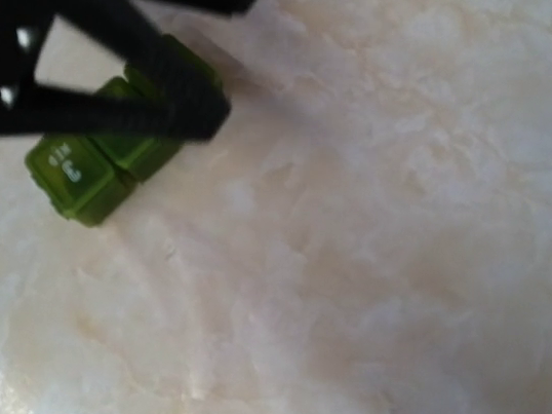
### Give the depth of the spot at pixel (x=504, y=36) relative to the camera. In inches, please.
9.0 inches

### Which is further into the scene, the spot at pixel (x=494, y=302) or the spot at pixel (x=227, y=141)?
the spot at pixel (x=227, y=141)

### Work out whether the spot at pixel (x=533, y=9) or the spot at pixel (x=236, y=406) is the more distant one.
the spot at pixel (x=533, y=9)

